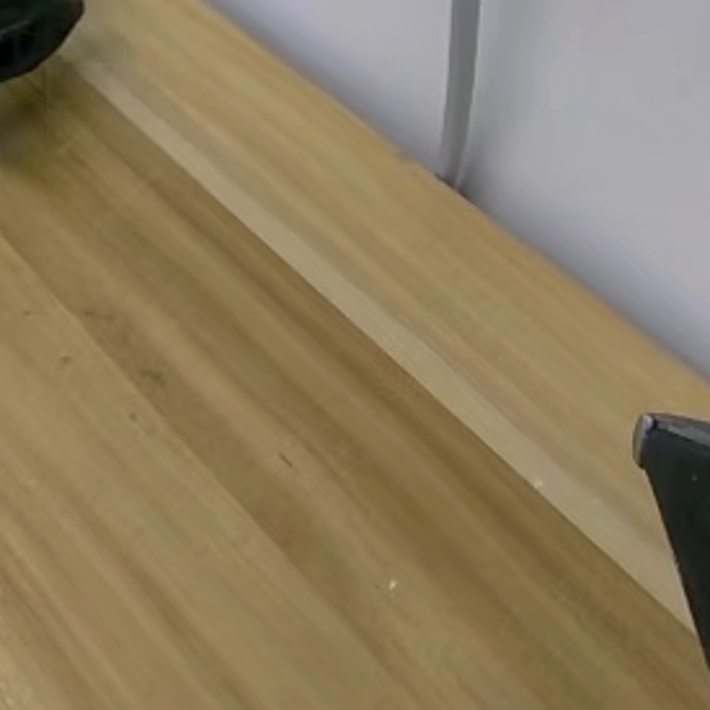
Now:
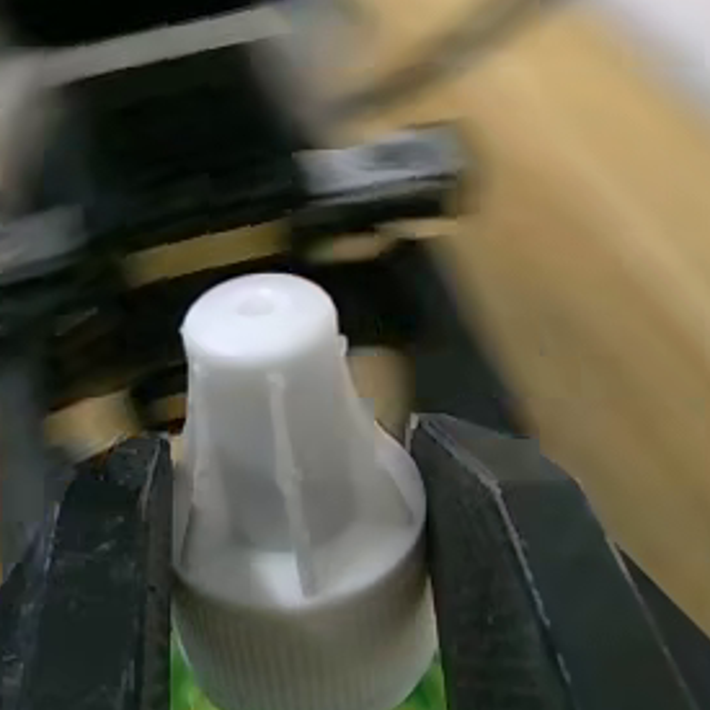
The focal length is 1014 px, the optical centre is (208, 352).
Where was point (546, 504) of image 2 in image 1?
on the gripper
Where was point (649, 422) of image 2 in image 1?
[200, 311]
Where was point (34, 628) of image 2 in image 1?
on the gripper
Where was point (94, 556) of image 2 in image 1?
on the gripper
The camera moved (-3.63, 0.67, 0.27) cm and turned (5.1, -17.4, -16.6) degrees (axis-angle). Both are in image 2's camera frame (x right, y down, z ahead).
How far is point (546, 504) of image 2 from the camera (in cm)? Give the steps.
Same point in image 1: it moves with the camera, so can't triangulate
Depth by eye ≈ 7.5 cm
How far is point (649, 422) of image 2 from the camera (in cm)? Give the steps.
Same point in image 1: (200, 311)
Lens distortion: small
With the camera's turn undone = (200, 311) rotated by (-5.1, 17.4, 16.6) degrees = (512, 446)
Disparity in x = 512 - 649 = -137 px
Pixels from centre = 512 - 208 = 304 px
Depth = (focal length * move right - pixels from centre * move ahead) / disparity = (1014 * (-3.63) - 304 * 0.27) / (-137) = (-3680.82 - 82.08) / (-137) = -3762.9 / (-137) = 27.5 cm
